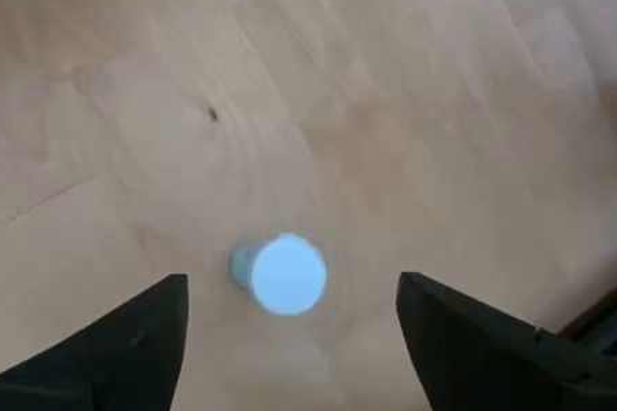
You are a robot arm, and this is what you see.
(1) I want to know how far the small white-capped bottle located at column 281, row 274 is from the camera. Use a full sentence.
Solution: From the lens, the small white-capped bottle located at column 281, row 274 is about 14.6 cm away.
